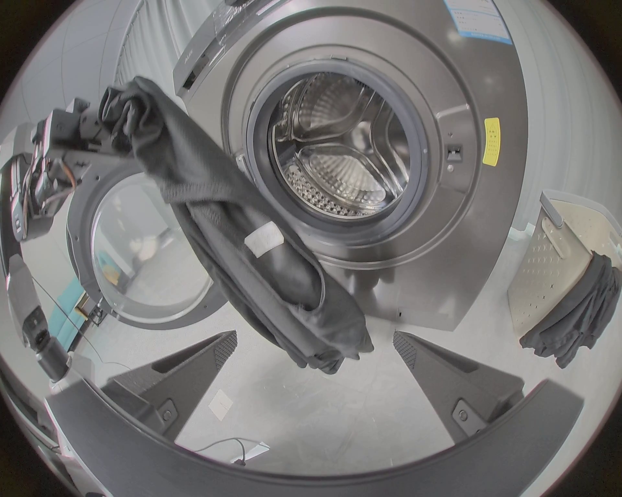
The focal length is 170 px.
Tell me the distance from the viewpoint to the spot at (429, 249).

0.247 metres

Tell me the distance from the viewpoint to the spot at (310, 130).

0.496 metres

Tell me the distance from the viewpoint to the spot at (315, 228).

0.371 metres

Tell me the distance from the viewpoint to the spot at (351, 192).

0.558 metres

